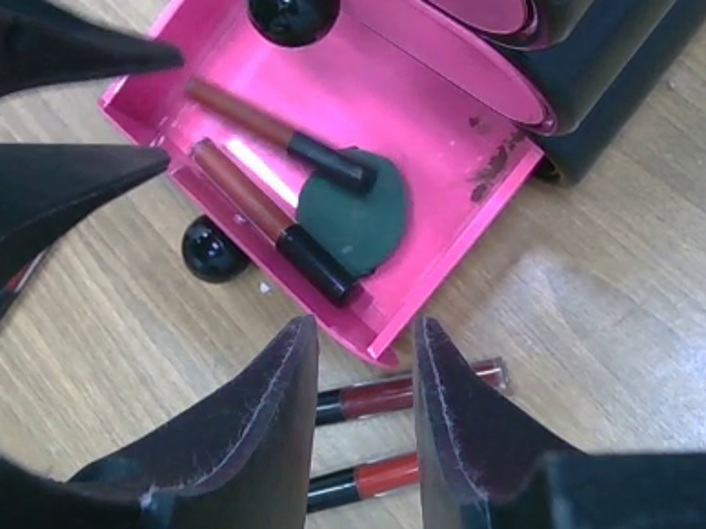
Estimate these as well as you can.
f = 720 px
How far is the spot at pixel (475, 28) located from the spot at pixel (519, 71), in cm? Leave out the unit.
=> 2.0
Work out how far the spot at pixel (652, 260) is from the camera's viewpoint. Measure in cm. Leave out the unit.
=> 26.9
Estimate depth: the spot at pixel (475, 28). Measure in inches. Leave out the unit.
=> 6.8
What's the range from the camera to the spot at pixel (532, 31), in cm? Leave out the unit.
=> 15.3
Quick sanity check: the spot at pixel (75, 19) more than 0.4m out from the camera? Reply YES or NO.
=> NO.
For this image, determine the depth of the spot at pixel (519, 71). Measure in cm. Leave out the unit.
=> 18.4
